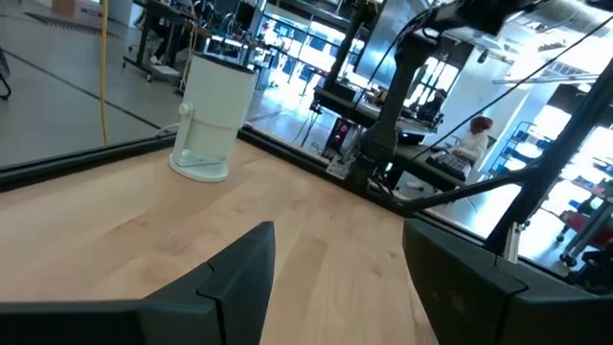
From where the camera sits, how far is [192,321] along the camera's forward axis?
1.90 inches

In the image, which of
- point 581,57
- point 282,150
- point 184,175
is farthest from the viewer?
point 581,57

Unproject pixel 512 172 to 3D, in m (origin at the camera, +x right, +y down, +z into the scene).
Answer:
(0.473, -0.007, 0.713)

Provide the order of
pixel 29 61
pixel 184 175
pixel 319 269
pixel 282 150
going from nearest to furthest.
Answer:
pixel 319 269
pixel 184 175
pixel 282 150
pixel 29 61

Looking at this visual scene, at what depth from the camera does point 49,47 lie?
3652 mm

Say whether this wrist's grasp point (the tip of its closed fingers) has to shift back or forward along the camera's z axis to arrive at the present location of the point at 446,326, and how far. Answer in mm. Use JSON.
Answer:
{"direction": "back", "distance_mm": 30}

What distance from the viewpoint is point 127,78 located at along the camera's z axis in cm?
380.6

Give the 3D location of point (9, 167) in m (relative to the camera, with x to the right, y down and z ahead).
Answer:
(-0.335, -0.010, 0.343)

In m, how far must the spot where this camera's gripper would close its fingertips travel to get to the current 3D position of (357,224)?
0.527

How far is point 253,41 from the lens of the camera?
15.008ft

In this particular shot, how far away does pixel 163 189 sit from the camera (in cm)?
46.0

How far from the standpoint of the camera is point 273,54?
185.61 inches

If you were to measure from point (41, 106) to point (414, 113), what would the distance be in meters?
2.769

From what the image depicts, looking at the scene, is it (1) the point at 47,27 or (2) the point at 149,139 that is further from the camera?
(1) the point at 47,27

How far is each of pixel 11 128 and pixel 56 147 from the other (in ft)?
0.949

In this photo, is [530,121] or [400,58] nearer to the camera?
[400,58]

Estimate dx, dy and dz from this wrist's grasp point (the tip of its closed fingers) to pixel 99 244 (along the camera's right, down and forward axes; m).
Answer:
(-0.230, 0.053, 0.213)

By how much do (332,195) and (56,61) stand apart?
400.8 centimetres

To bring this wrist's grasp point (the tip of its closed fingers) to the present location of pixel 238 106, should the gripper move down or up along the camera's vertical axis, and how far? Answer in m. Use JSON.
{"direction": "up", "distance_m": 0.130}

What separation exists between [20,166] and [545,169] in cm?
90.0

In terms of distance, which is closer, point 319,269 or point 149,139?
point 319,269

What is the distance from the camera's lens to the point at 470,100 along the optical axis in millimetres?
4619

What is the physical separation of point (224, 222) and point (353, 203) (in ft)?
1.170

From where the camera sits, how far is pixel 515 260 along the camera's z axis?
664mm

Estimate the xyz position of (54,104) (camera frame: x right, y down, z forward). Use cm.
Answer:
(-208.2, -57.9, 250.6)

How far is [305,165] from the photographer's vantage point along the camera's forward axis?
794 mm

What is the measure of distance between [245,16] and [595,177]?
4.977m
